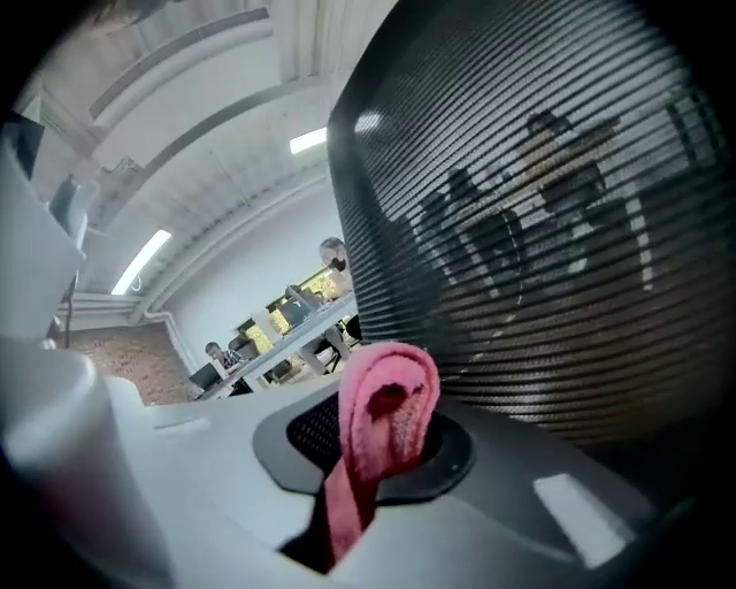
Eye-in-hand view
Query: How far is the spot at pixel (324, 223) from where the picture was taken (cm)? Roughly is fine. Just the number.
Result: 298
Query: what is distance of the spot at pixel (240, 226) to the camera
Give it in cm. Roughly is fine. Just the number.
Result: 199
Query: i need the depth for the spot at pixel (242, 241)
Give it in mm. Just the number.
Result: 2591
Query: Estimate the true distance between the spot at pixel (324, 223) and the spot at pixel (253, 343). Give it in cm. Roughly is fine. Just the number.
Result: 232
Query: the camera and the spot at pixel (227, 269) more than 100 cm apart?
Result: yep
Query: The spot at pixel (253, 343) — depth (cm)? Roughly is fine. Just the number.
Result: 227
